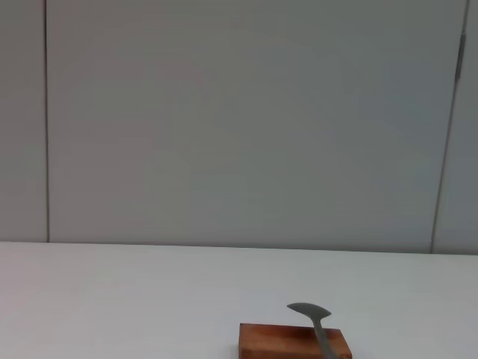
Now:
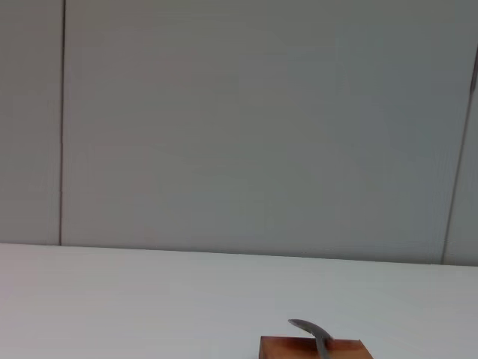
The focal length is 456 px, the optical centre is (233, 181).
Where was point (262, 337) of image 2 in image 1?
[241, 324]
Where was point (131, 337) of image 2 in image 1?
[113, 330]
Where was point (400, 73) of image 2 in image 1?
[384, 64]
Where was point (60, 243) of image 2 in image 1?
[48, 240]
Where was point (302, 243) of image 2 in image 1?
[290, 235]
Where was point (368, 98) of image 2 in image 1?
[352, 88]
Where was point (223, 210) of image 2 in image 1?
[210, 204]
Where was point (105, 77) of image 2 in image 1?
[88, 73]
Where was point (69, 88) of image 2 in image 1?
[52, 85]
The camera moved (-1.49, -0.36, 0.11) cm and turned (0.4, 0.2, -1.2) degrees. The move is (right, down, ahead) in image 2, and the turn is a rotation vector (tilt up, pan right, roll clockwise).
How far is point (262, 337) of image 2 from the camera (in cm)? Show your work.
Same point in image 1: (241, 324)
Lens distortion: small
Corrected for the turn = (241, 324) rotated by (-0.4, -0.2, 1.2) degrees = (236, 328)
Shift in x = 236 - 262 = -26 px
Pixels from centre = 236 - 233 = 3 px
Depth = (focal length * move right - pixels from centre * move ahead) / shift = (456 * (-1.49) - 3 * 0.11) / (-26) = (-679.44 - 0.33) / (-26) = -679.77 / (-26) = 26.1 cm
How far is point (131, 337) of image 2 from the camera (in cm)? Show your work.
Same point in image 1: (113, 330)
Lens distortion: small
Corrected for the turn = (113, 330) rotated by (-0.4, -0.2, 1.2) degrees = (108, 331)
Shift in x = 108 - 131 = -23 px
Pixels from centre = 108 - 233 = -125 px
Depth = (focal length * move right - pixels from centre * move ahead) / shift = (456 * (-1.49) - (-125) * 0.11) / (-23) = (-679.44 - (-13.75)) / (-23) = -665.69 / (-23) = 28.9 cm
